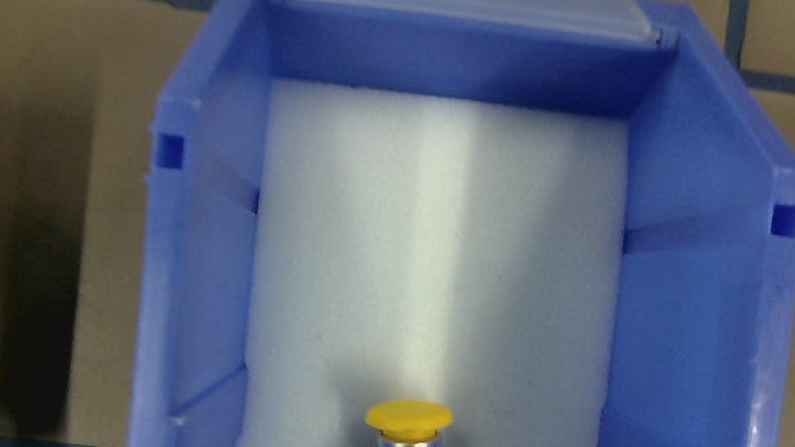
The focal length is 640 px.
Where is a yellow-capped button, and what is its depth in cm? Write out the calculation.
Location: (405, 421)
Edge pixels: (366, 420), (453, 420)
Span in pixels = 453 - 366 = 87 px
Actual span ≈ 3.8 cm
Distance = focal length * actual span / span in pixels = 640 * 3.8 / 87 = 28.0 cm
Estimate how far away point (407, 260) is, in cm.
30.9
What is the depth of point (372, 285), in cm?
30.8
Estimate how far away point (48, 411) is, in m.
0.331
